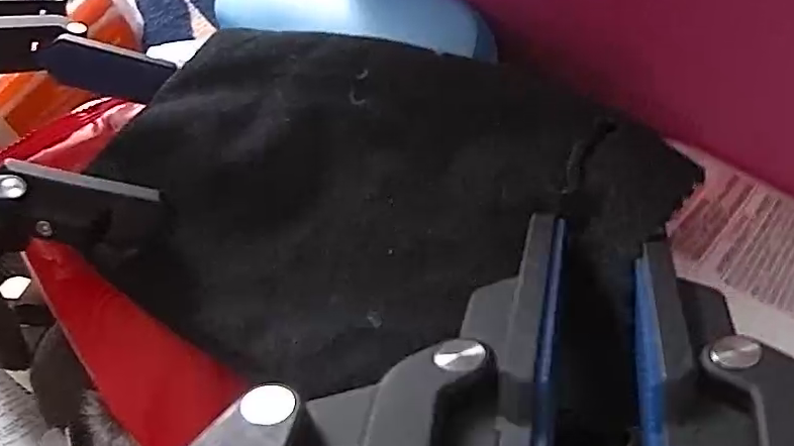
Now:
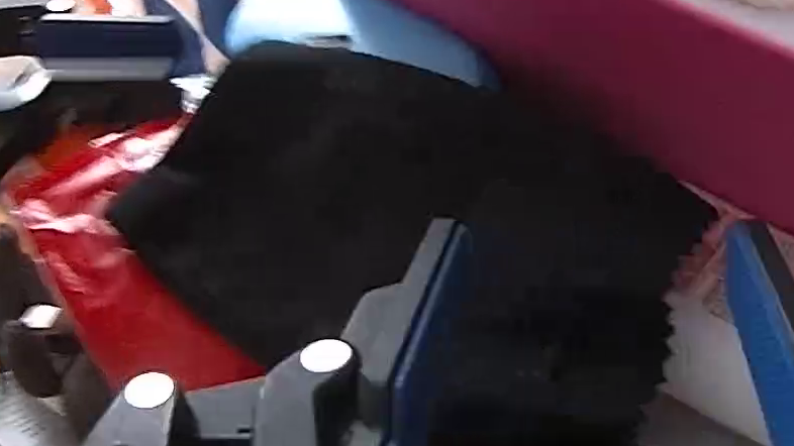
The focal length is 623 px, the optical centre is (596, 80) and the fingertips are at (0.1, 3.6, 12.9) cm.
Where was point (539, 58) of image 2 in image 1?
[546, 19]
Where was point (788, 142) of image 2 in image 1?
out of view
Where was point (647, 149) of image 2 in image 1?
[654, 115]
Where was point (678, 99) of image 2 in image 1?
[696, 49]
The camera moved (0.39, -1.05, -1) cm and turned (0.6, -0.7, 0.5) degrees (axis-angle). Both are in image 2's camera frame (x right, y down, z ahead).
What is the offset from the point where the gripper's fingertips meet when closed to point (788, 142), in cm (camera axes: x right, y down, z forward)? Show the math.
In image 1: out of view, so can't triangulate
Estimated depth ~ 14.3 cm
Right of the camera ~ 4.6 cm
Down from the camera ~ 1.5 cm
From the fingertips = (right, down, depth) - fingertips = (4.6, 1.5, 14.3) - (0.1, 3.6, 12.9) = (4.5, -2.1, 1.4) cm
If I closed now, would that point be between the fingertips? no
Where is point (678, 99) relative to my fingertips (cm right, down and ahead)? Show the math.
In image 1: (696, 49)
Lens distortion: small
With the camera's turn undone = (696, 49) rotated by (-0.6, 0.7, -0.5) degrees = (704, 55)
Parallax in y = 55 - 99 = -44 px
Pixels from centre = 55 - 80 = -25 px
Depth = (focal length * move down - pixels from centre * move ahead) / parallax = (623 * (-1.05) - (-25) * (-1)) / (-44) = (-654.15 - 25) / (-44) = -679.15 / (-44) = 15.4 cm
Right of the camera = (x - centre x) * depth / focal length = (678 - 596) * 15.4 / 623 = 2.0 cm
Down from the camera = (y - centre y) * depth / focal length = (99 - 80) * 15.4 / 623 = 0.5 cm
From the fingertips = (right, down, depth) - fingertips = (2.0, 0.5, 15.4) - (0.1, 3.6, 12.9) = (1.9, -3.1, 2.5) cm
If I closed now, would that point be between the fingertips? no
